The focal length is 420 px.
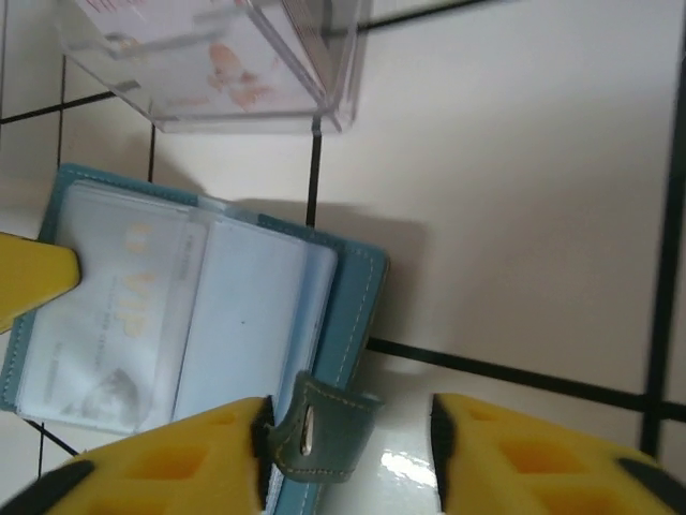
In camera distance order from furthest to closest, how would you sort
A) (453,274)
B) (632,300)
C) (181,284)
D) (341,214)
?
(181,284), (341,214), (453,274), (632,300)

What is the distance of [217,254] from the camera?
0.497ft

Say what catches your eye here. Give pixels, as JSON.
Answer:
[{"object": "clear plastic box", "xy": [214, 97]}]

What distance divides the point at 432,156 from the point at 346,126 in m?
0.033

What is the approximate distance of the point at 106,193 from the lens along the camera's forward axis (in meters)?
0.171

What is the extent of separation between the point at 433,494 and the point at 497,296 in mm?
59

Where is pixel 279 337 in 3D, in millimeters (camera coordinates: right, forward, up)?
(-19, 129, -23)

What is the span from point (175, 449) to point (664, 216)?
0.109 metres

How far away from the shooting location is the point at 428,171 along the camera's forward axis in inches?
4.83

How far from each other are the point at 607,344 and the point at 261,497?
0.083 meters

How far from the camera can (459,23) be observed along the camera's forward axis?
0.388ft

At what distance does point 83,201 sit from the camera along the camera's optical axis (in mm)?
172

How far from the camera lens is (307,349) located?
12.3 centimetres

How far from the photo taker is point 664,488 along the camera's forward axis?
0.055 m

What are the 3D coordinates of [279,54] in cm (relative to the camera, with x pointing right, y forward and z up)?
(-1.8, 12.2, 6.0)

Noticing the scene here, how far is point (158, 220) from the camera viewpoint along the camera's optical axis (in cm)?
16.5

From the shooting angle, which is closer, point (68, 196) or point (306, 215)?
point (306, 215)

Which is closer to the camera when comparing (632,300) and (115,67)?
(632,300)
